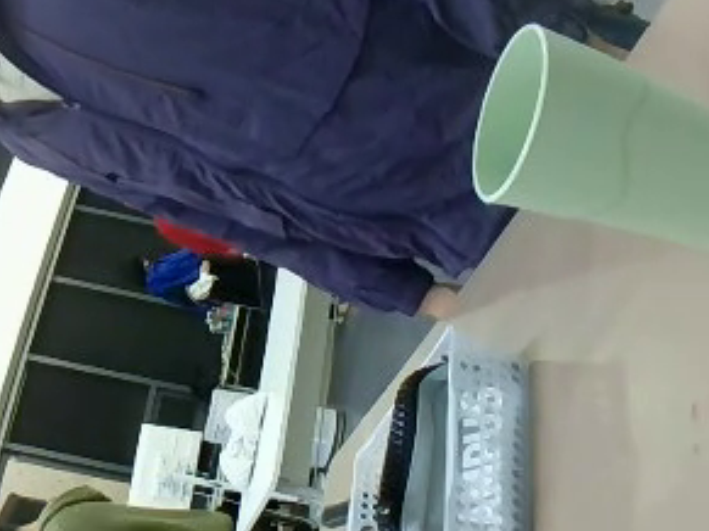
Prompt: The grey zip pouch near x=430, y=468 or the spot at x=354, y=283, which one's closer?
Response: Comparing how far the spot at x=354, y=283 and the grey zip pouch near x=430, y=468 are from the camera, the nearer is the grey zip pouch near x=430, y=468.

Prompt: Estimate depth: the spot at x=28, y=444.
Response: The distance between the lens and the spot at x=28, y=444 is 5137 mm.

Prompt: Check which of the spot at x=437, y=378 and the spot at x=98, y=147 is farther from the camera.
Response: Given the spot at x=437, y=378 and the spot at x=98, y=147, the farther one from the lens is the spot at x=98, y=147.

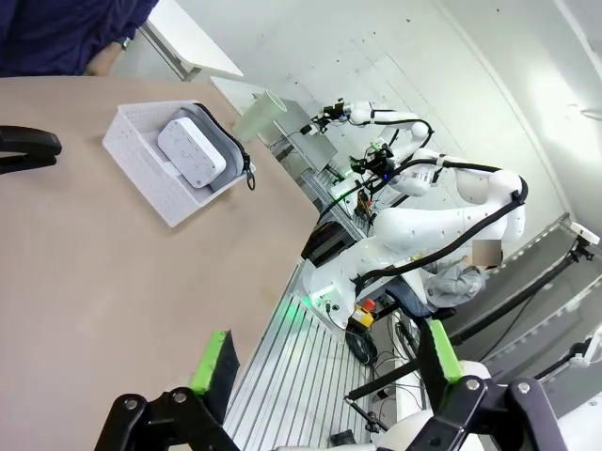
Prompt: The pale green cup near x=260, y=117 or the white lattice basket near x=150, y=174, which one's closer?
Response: Comparing how far the white lattice basket near x=150, y=174 and the pale green cup near x=260, y=117 are from the camera, the nearer is the white lattice basket.

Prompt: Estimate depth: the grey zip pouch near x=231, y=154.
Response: The distance between the lens and the grey zip pouch near x=231, y=154 is 654 mm.

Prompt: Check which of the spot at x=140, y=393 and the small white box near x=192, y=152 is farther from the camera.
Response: Given the spot at x=140, y=393 and the small white box near x=192, y=152, the farther one from the lens is the small white box near x=192, y=152.

